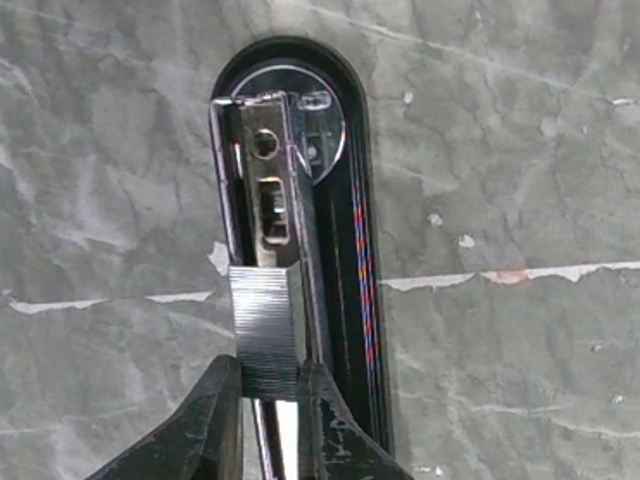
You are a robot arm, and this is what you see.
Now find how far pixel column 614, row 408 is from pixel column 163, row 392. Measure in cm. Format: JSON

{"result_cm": 11.4}

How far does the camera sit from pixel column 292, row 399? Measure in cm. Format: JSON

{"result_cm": 14.6}

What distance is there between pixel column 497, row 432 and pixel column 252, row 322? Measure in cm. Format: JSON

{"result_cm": 7.5}

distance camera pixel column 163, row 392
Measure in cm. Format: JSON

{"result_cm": 19.7}

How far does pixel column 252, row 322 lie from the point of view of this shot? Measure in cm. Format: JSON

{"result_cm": 14.6}

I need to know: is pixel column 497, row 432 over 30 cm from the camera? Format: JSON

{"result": false}

